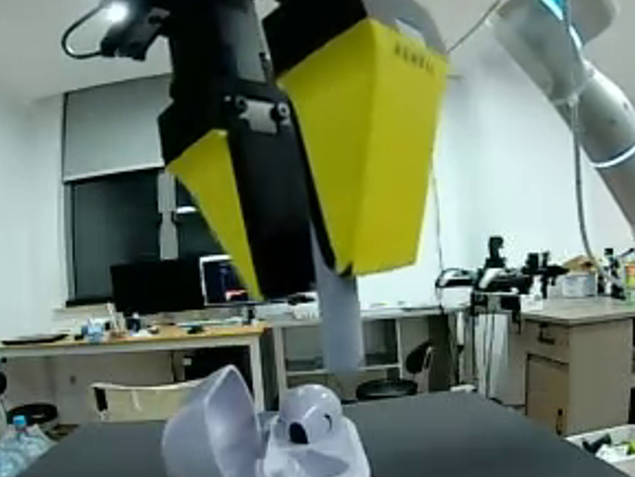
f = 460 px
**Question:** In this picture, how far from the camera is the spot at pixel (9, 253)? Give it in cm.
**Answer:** 254.0 cm

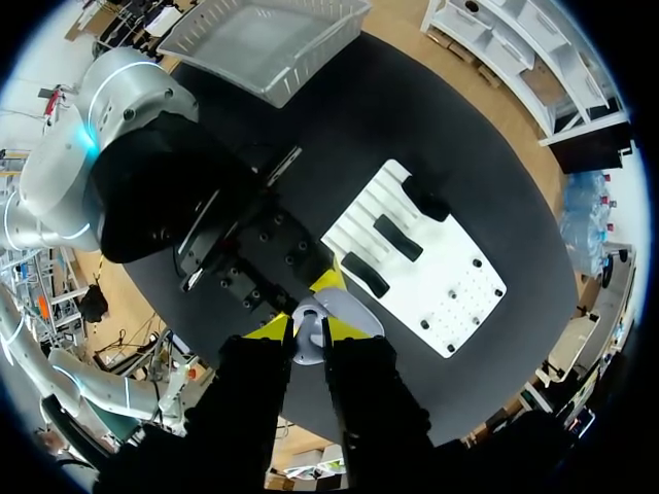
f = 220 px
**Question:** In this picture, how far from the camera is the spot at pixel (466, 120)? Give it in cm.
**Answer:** 24.1 cm

